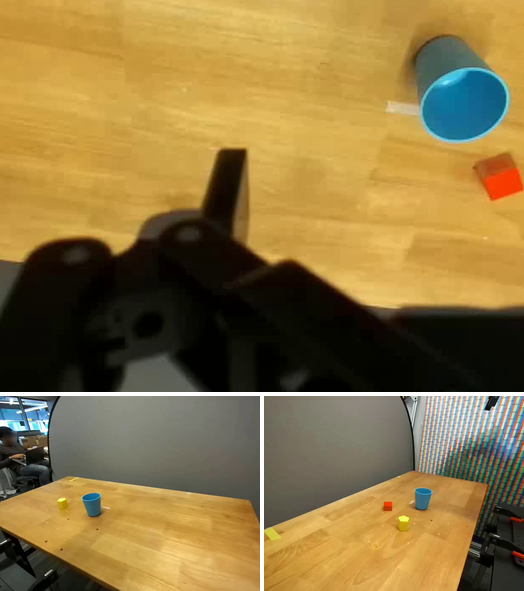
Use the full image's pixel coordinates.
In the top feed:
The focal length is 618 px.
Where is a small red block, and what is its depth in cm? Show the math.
Pixel: (499, 177)
Opposite edges: (492, 156), (506, 197)
Size in the image = sqrt((506 - 492)^2 + (197 - 156)^2) = 43 px
Real size: about 4.7 cm
Depth = focal length * real size / size in the image = 618 * 4.7 / 43 = 67.5 cm
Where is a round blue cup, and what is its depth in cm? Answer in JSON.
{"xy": [460, 90], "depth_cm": 62.2}
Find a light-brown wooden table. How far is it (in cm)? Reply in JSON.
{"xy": [20, 70], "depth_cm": 62.4}
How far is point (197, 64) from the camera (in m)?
0.611
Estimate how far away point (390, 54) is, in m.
0.610
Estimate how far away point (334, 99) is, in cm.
63.6
